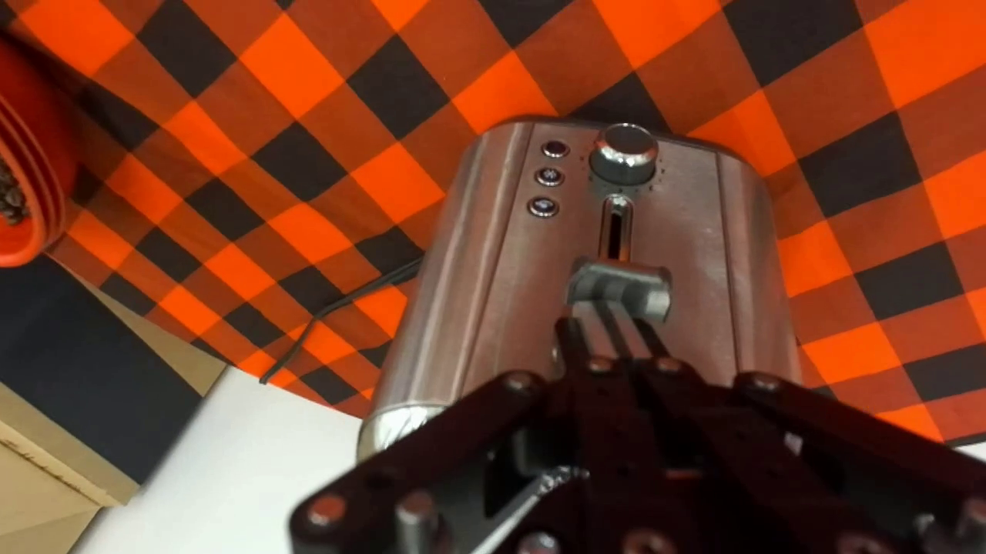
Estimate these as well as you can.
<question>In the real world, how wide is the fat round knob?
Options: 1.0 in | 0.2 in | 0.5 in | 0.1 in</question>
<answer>1.0 in</answer>
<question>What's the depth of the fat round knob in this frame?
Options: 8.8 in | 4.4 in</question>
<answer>8.8 in</answer>
